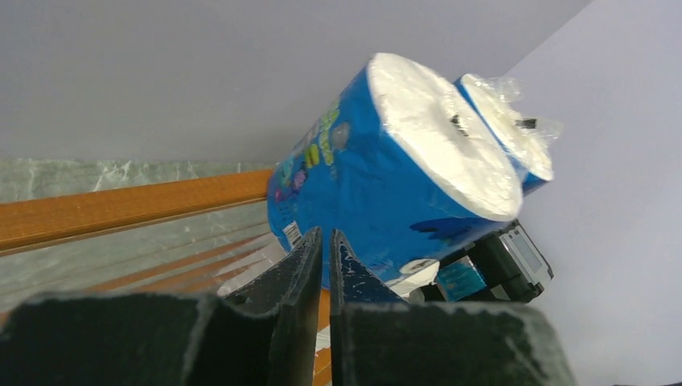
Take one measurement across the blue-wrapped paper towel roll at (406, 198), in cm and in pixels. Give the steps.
True size ~ 9.7 cm
Endpoints: (317, 121), (461, 246)
Size in the image = sqrt((461 - 317)**2 + (246 - 121)**2) = 191 px
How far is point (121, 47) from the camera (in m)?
0.356
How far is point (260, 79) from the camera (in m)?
0.481
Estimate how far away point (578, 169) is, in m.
0.703
